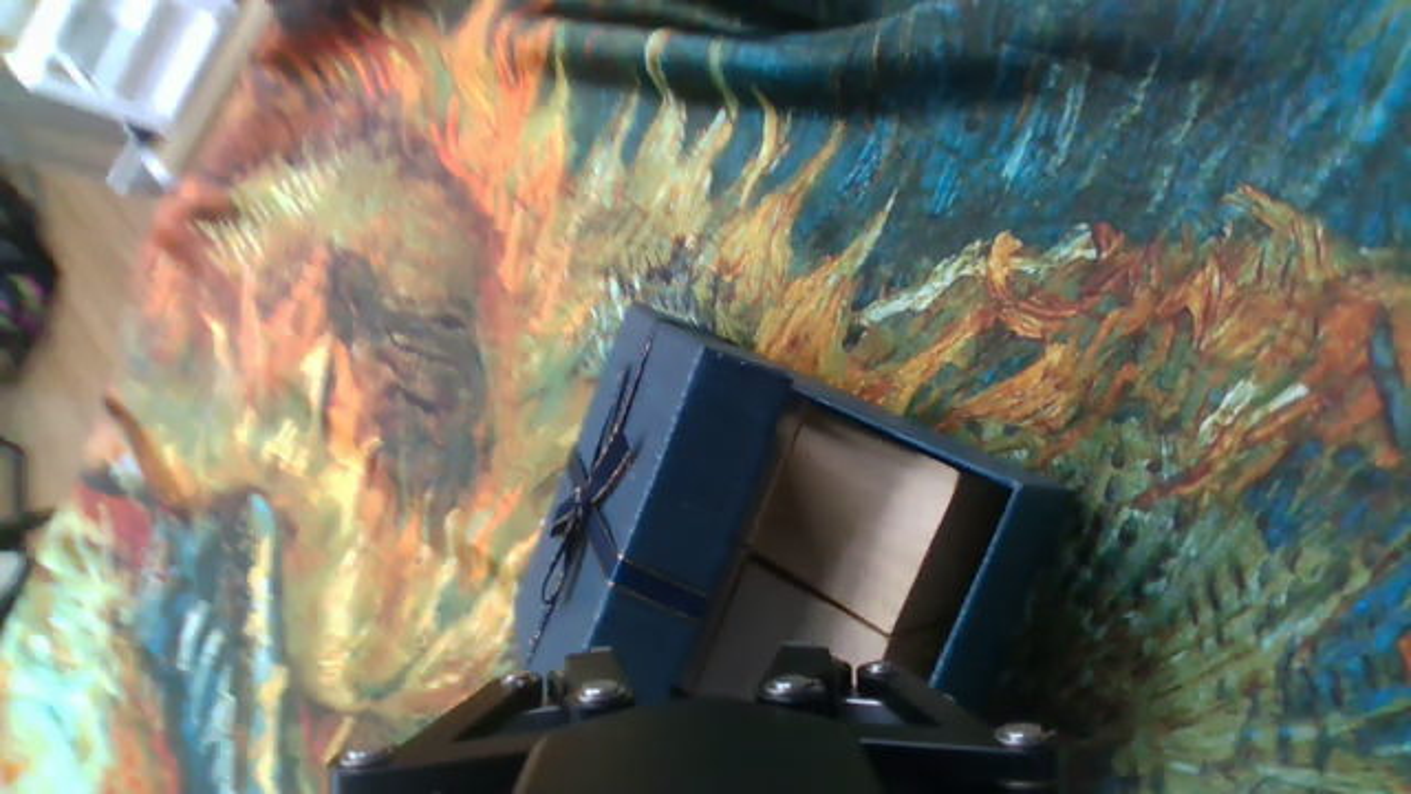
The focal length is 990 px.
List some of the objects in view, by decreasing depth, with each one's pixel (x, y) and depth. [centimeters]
- black object: [27, 270]; 240.0 cm
- white plastic object: [126, 62]; 142.8 cm
- dark blue gift box: [642, 552]; 30.6 cm

